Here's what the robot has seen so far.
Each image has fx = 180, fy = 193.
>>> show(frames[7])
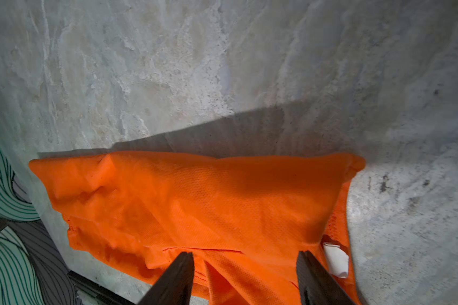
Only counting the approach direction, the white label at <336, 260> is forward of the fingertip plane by 2.9 centimetres.
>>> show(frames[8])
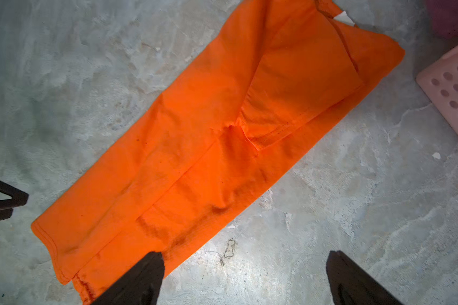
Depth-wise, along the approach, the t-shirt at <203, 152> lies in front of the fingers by 17.3 centimetres.
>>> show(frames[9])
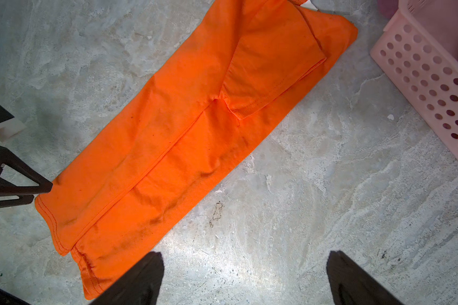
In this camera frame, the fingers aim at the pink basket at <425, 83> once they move up.
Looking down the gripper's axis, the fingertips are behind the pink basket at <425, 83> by 16.7 centimetres.
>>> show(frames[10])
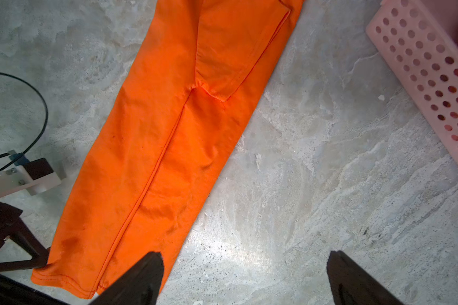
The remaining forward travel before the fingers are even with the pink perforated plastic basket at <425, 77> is 15.9 centimetres.
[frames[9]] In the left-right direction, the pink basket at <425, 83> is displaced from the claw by 21.6 centimetres to the right.
